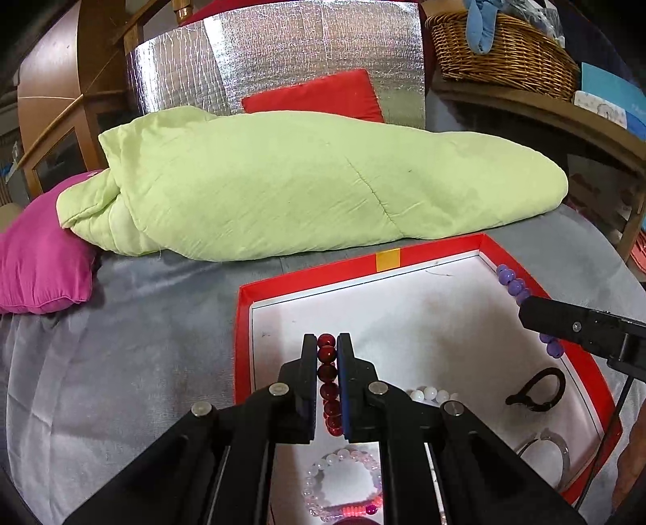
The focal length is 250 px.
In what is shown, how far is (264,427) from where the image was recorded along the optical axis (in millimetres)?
61

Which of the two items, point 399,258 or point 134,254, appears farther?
point 134,254

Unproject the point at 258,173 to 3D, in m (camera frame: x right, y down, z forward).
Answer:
(-0.065, -0.104, 0.228)

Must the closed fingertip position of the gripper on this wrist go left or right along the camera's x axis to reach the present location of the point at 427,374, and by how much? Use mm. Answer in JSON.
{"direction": "right", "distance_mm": 76}

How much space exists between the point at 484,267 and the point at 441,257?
0.175 ft

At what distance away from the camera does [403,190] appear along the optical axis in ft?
0.851

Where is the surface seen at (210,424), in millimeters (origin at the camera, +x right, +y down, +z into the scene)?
(-34, 45, 60)

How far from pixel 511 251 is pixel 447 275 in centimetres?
12.6

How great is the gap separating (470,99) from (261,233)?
78.7 centimetres

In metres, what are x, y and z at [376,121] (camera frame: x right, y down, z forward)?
(0.166, -0.477, 0.638)

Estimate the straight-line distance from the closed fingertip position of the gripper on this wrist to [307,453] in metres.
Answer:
0.079

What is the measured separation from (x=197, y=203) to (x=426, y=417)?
0.256 metres

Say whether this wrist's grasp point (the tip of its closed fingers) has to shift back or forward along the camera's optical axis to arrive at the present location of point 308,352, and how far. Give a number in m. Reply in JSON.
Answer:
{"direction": "back", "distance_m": 0.025}

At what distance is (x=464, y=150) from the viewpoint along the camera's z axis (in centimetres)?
27.3

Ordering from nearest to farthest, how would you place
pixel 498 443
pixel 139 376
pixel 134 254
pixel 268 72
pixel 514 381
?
pixel 498 443 < pixel 514 381 < pixel 139 376 < pixel 134 254 < pixel 268 72

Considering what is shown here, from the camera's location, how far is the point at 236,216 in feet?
0.791

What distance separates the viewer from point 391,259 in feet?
0.752

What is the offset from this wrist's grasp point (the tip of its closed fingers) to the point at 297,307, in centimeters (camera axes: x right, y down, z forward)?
(-2.2, -0.8, 9.3)

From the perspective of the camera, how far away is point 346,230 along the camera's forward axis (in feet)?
0.885

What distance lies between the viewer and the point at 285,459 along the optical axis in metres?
0.128

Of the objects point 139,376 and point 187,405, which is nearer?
point 187,405

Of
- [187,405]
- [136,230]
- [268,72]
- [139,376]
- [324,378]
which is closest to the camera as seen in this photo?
[324,378]

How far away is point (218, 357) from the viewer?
7.91 inches

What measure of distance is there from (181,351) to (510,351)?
298 millimetres

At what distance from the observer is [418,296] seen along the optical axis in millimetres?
213

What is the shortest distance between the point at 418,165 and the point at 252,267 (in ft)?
0.763

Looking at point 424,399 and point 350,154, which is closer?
point 424,399
